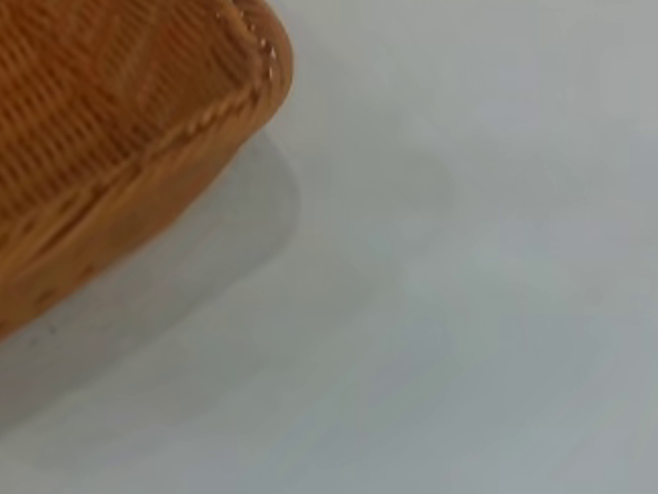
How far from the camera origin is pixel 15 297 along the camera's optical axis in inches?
15.28

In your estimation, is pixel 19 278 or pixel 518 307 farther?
pixel 518 307

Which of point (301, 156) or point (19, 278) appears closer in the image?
point (19, 278)

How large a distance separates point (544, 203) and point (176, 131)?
7.10 inches

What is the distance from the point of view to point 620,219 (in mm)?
492

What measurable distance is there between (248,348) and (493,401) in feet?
0.296

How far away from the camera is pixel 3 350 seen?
0.442m

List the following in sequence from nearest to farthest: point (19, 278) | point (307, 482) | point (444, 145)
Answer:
point (19, 278), point (307, 482), point (444, 145)

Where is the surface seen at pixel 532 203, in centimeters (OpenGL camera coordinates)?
(7.8, 1.7, -49.2)

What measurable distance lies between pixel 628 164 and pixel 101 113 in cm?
20.7

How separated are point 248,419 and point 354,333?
52 mm

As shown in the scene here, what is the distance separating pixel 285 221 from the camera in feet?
1.569

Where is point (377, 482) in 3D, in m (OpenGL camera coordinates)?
(0.017, -0.082, -0.431)

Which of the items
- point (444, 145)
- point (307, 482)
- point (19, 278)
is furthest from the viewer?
point (444, 145)

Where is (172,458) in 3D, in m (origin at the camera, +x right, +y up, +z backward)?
(-0.054, -0.074, -0.428)

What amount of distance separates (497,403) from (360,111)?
0.133 metres

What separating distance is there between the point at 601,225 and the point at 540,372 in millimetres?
69

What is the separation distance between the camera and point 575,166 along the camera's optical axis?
502 mm

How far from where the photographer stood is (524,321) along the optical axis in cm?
46.7

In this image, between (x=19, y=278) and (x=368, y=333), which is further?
(x=368, y=333)

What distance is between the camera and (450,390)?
0.451 m

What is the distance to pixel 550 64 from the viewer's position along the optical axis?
1.723 feet

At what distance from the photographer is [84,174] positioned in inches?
18.25
